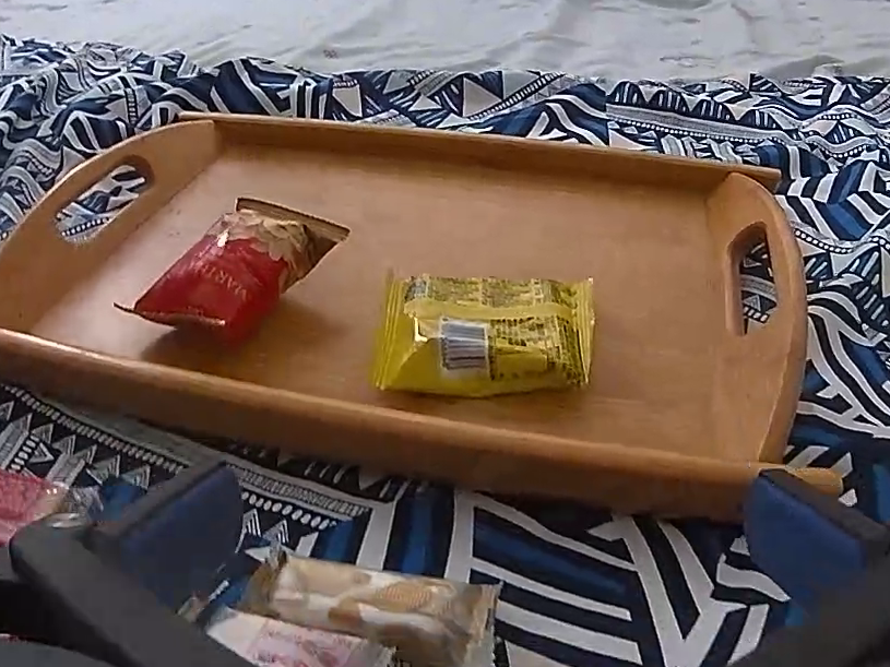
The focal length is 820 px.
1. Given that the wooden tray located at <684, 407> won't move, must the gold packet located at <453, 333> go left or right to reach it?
right
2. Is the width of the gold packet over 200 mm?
no
